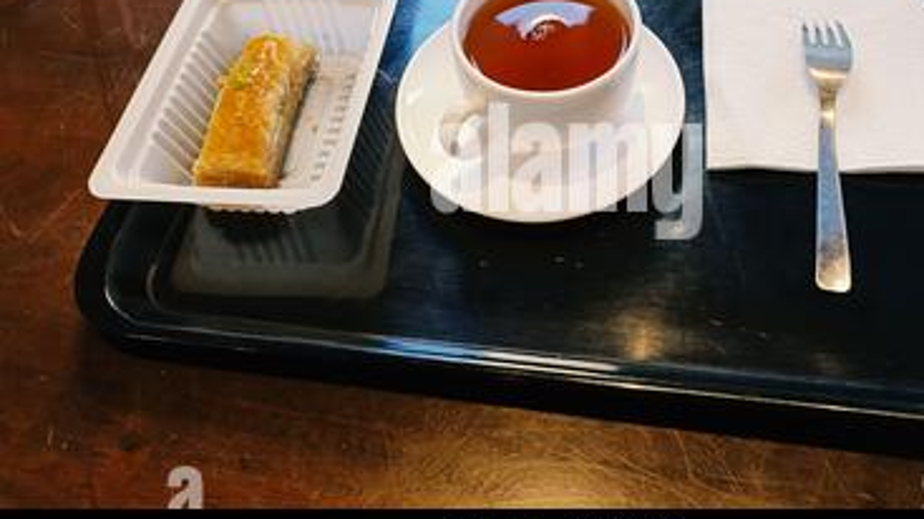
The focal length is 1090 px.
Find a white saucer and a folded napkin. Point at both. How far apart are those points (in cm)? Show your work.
White saucer: pixel (547, 190), depth ≈ 50.5 cm
Folded napkin: pixel (784, 89), depth ≈ 54.4 cm
Offset in the image plane ≈ 12.7 cm
Depth offset = 54.4 - 50.5 = 3.9 cm
Distance = √(offset in the image plane² + depth offset²) = √(12.7² + 3.9²) = 13.3 cm
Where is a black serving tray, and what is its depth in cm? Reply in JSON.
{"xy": [613, 273], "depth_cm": 49.9}
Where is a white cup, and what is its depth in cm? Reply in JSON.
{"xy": [540, 102], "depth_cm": 47.5}
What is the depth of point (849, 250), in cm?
50.1
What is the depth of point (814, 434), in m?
0.46
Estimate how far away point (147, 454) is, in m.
0.47
